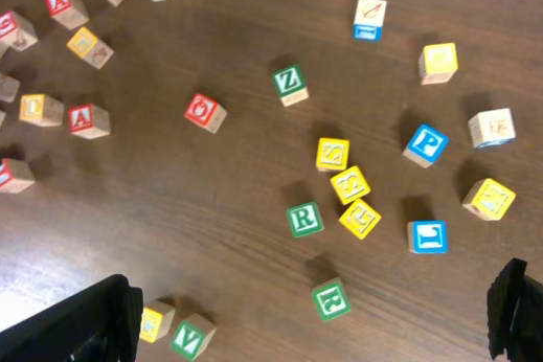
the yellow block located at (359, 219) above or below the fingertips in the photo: above
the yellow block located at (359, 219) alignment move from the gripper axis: right by 6.1 cm / down by 11.2 cm
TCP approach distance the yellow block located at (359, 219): 21.9 cm
